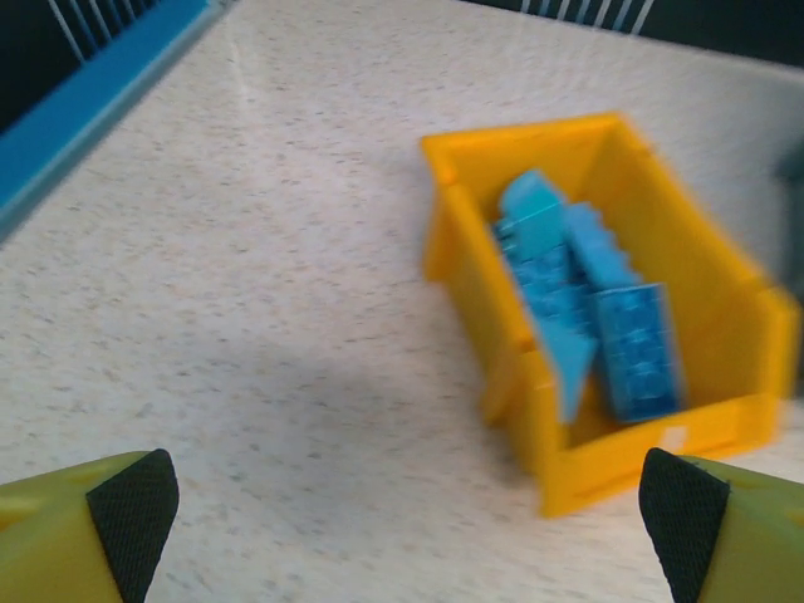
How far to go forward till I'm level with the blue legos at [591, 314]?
15.9 centimeters ahead.
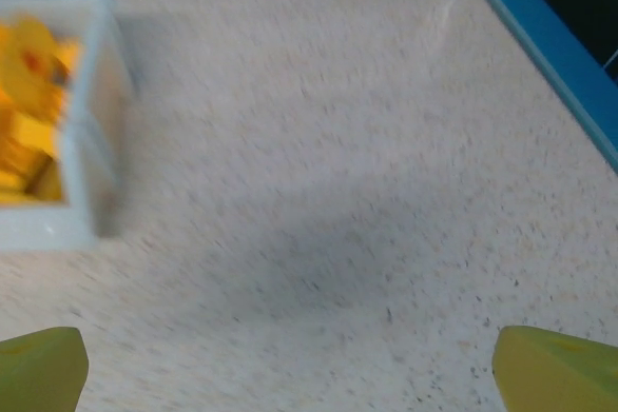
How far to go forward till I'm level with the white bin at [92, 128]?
16.7 centimeters ahead.
